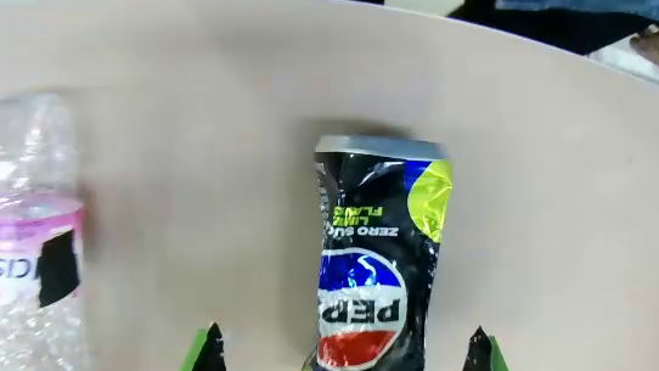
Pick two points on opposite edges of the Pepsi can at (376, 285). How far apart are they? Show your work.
True span ≈ 4.1 cm
Endpoints: (319, 281), (431, 289)
Span in pixels = √((431 − 319)² + (289 − 281)²) = 112 px
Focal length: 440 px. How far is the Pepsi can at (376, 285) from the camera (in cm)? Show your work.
Distance = focal length × true span ÷ span in pixels = 440 × 4.1 ÷ 112 = 16.1 cm
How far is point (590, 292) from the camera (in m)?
0.208
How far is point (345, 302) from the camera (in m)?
0.153
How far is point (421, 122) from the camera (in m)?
0.184
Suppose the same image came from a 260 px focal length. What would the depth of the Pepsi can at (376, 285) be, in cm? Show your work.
Distance = focal length × true span ÷ span in pixels = 260 × 4.1 ÷ 112 = 9.5 cm
